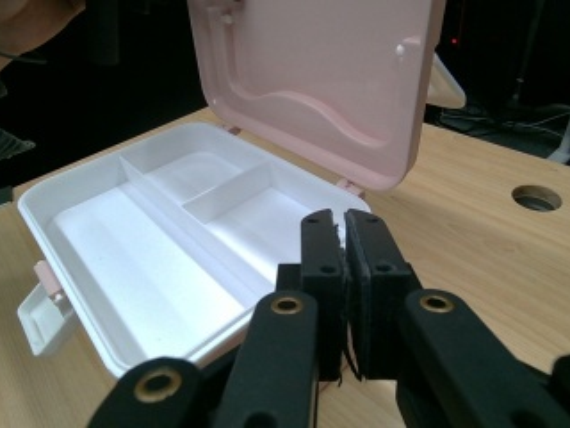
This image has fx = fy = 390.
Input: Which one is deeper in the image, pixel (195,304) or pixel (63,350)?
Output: pixel (63,350)
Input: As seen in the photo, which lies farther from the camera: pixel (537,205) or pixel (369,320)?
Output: pixel (537,205)
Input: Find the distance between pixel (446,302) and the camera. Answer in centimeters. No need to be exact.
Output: 7
